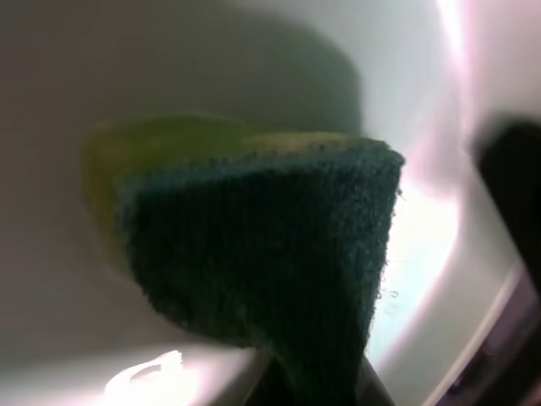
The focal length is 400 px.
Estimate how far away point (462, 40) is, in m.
0.085
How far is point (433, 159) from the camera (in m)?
0.102
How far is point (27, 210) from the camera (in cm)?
6.1
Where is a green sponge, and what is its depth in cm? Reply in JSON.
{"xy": [266, 247], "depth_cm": 7.2}
